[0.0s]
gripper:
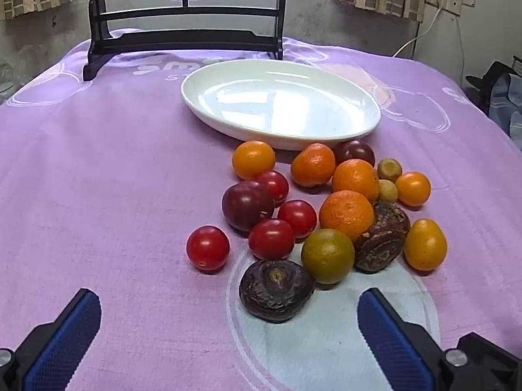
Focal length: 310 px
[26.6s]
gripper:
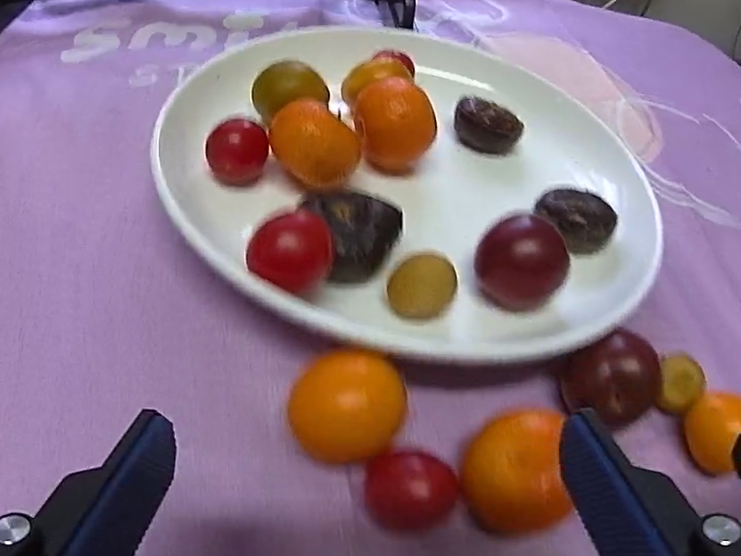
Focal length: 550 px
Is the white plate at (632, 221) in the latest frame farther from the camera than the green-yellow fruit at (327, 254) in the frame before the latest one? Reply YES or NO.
YES.

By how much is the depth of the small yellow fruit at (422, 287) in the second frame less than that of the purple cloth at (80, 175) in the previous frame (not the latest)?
3.2 inches.

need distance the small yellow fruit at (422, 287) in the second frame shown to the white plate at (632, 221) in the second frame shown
~5.3 inches.

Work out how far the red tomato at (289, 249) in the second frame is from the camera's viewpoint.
~7.3 inches.

